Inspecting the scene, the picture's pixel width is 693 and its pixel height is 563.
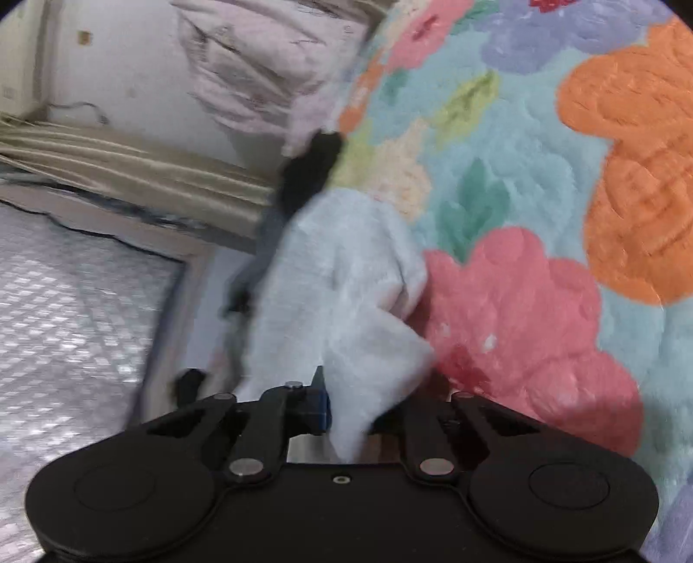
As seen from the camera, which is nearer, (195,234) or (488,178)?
(488,178)

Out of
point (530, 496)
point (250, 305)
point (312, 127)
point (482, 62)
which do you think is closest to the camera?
point (530, 496)

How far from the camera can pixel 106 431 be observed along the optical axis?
0.718 metres

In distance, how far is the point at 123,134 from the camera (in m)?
1.146

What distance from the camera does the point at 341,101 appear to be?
52.2 centimetres

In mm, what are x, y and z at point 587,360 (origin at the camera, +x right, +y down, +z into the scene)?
(69, 17, 69)

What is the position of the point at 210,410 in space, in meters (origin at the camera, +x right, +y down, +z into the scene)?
(-0.035, 0.029, 0.078)

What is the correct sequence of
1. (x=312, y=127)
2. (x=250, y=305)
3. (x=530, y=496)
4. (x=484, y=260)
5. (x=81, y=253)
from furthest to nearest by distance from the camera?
(x=81, y=253), (x=312, y=127), (x=250, y=305), (x=484, y=260), (x=530, y=496)

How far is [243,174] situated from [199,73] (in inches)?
21.01

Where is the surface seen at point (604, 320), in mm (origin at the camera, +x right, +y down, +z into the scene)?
(73, 5, 67)

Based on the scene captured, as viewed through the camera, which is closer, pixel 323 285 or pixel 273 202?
pixel 323 285

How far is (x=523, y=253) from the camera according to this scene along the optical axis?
0.332 ft

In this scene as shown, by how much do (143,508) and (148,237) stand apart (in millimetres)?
1401

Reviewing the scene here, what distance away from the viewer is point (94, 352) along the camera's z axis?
83.8 cm

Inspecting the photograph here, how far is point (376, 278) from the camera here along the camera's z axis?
0.130 metres

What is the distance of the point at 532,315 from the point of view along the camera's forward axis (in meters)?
0.092

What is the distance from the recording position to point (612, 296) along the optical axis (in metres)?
0.066

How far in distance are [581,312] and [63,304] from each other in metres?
1.310

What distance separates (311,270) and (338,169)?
0.260 meters

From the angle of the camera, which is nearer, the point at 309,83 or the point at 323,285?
the point at 323,285

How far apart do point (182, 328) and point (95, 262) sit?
0.460 m

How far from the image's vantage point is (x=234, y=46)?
59.5cm

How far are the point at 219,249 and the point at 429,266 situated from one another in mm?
1313
